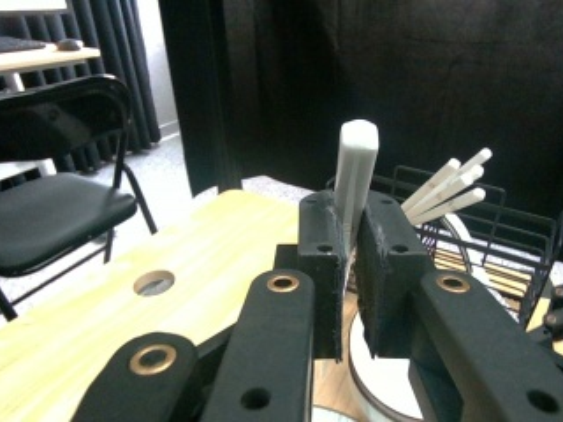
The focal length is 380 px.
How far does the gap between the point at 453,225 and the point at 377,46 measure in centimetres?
100.3

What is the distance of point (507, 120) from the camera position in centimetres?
108.6

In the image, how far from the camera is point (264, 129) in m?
1.653

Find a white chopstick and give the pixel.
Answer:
(356, 166)

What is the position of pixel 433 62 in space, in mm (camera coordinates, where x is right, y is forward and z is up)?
(469, 1141, 458)

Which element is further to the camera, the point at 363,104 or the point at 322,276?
the point at 363,104

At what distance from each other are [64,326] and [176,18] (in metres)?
1.146

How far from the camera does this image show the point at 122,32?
2140mm

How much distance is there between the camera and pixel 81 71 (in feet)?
6.740

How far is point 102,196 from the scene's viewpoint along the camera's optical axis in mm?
1088

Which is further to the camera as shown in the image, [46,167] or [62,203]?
[46,167]

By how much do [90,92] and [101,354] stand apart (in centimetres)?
67.0

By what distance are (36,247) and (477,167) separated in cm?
94.9

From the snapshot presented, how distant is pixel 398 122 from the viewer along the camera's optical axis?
128.5cm

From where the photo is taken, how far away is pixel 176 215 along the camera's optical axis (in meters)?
1.828

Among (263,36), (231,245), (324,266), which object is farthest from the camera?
(263,36)

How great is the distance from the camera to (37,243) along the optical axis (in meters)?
0.907

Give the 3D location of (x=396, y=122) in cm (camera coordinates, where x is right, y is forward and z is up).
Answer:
(39.8, 129.0, 30.6)
